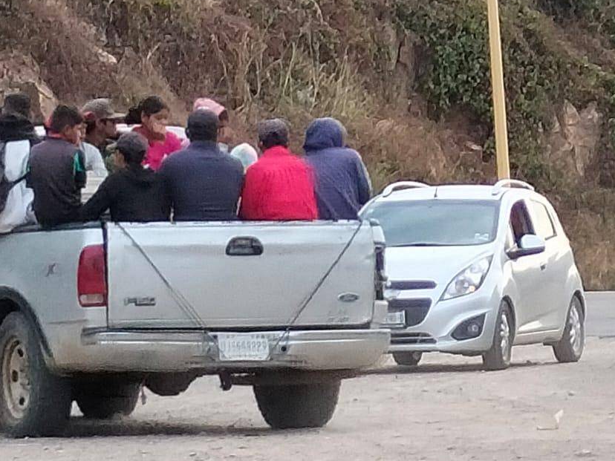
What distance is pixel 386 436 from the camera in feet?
45.9

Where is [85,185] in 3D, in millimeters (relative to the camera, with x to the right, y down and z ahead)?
(-1359, -272, 14127)

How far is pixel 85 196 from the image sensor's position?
14.9 meters

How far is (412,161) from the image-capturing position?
43.4 meters

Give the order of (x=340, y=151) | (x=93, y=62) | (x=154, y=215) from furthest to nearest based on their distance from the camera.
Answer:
(x=93, y=62), (x=340, y=151), (x=154, y=215)

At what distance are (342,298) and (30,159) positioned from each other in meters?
2.07

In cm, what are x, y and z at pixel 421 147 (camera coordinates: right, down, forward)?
(217, -158, 4419)

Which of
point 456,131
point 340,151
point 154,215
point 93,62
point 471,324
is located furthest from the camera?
point 456,131

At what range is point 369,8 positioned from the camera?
153ft

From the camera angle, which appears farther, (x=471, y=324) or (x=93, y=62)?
(x=93, y=62)

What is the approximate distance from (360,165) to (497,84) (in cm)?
2235

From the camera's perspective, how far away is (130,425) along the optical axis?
15.1 metres

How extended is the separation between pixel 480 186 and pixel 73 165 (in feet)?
30.6

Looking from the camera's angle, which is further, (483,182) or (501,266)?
(483,182)

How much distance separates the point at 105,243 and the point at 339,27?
3260cm

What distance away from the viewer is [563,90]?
161 feet

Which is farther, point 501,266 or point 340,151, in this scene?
point 501,266

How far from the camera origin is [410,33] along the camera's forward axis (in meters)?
47.0

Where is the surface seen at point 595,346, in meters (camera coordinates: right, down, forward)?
(2.94, 1.18, 23.85)

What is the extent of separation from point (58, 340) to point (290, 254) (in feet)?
4.94

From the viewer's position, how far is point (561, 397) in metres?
16.8

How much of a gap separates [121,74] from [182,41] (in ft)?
7.69

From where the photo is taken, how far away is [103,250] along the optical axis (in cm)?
1346
